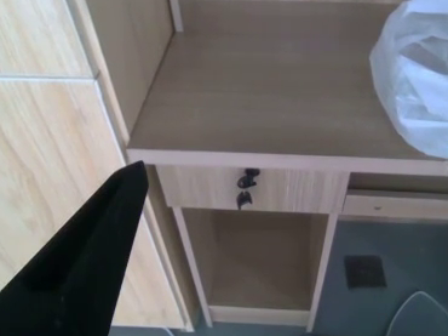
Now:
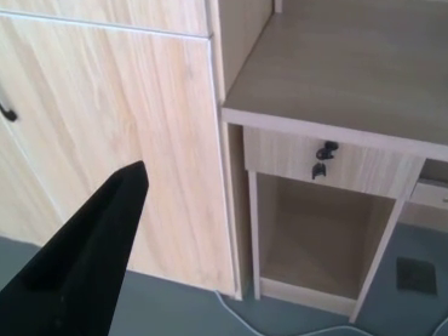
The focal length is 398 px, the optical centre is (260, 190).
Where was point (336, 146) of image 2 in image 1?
[257, 172]
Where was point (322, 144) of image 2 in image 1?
[243, 172]
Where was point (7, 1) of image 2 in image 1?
out of view
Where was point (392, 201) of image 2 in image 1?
[326, 216]
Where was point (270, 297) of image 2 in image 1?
[223, 322]
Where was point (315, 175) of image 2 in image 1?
[241, 204]
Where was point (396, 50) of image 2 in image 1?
[306, 59]
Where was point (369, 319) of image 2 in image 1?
[326, 325]
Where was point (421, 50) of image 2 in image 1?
[331, 56]
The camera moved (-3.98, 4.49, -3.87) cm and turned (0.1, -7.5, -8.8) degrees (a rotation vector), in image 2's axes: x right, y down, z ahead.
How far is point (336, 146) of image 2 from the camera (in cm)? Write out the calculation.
Same point in image 1: (257, 172)
Lens distortion: small
Corrected for the turn = (257, 172) rotated by (-0.1, 7.5, 8.8) degrees = (312, 176)
Shift in y = 176 − 146 = 30 px
Pixels from centre = 176 − 190 = -14 px
Depth = (focal length × move down − pixels from centre × move ahead) ÷ shift = (398 × 4.49 − (-14) × (-3.87)) ÷ 30 = (1787.02 − 54.18) ÷ 30 = 1732.84 ÷ 30 = 57.8 cm
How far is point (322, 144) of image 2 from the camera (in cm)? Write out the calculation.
Same point in image 1: (243, 172)
Lens distortion: small
Corrected for the turn = (243, 172) rotated by (-0.1, 7.5, 8.8) degrees = (298, 174)
Shift in y = 174 − 144 = 30 px
Pixels from centre = 174 − 190 = -16 px
Depth = (focal length × move down − pixels from centre × move ahead) ÷ shift = (398 × 4.49 − (-16) × (-3.87)) ÷ 30 = (1787.02 − 61.92) ÷ 30 = 1725.1 ÷ 30 = 57.5 cm
